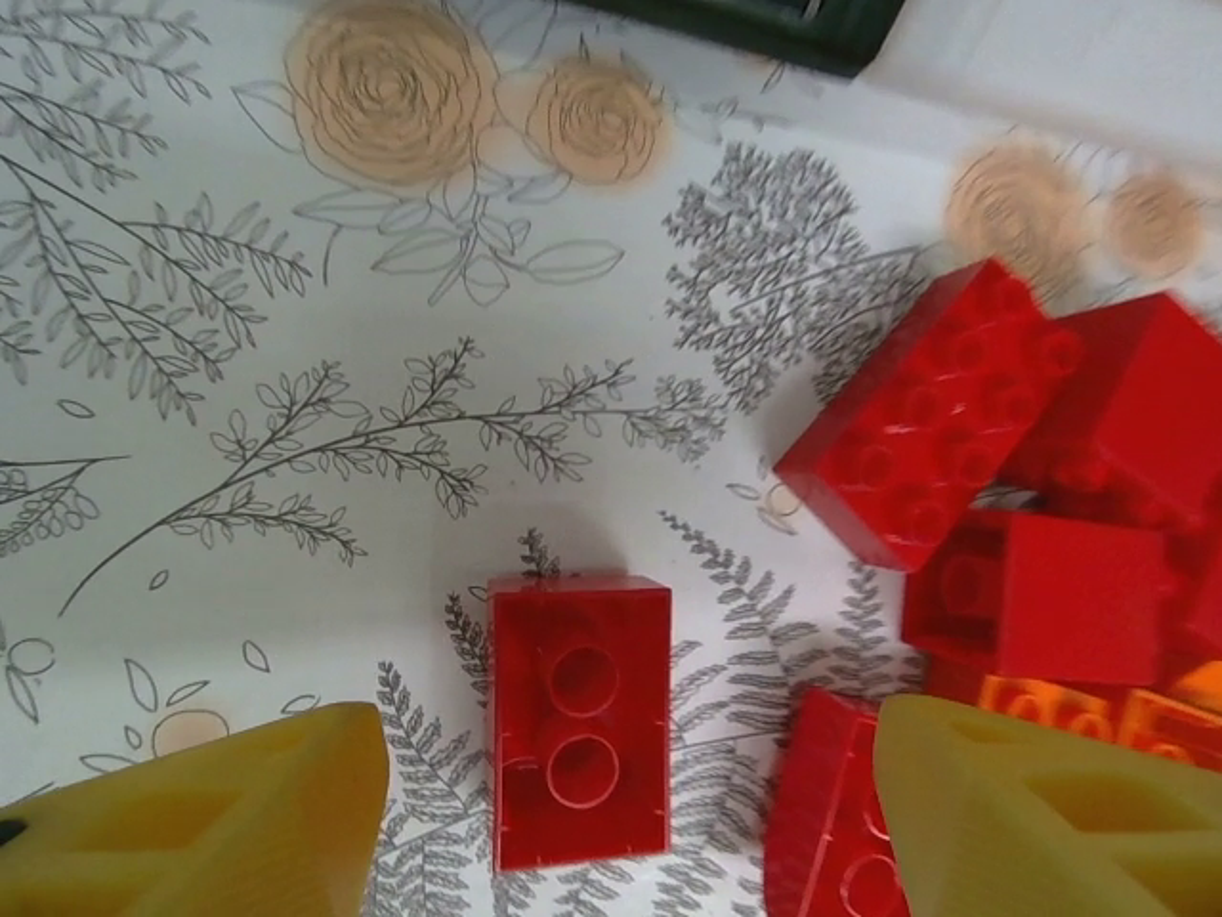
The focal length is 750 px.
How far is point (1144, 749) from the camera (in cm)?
15.8
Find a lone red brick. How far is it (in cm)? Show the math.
Location: (579, 723)
Endpoints: (491, 724), (669, 724)
Apparent size = 669 - 491 = 178 px
Real size ≈ 3.1 cm
Distance from the camera = focal length × real size / apparent size = 750 × 3.1 / 178 = 13.1 cm
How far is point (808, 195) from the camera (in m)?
0.17
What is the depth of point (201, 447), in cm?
13.7
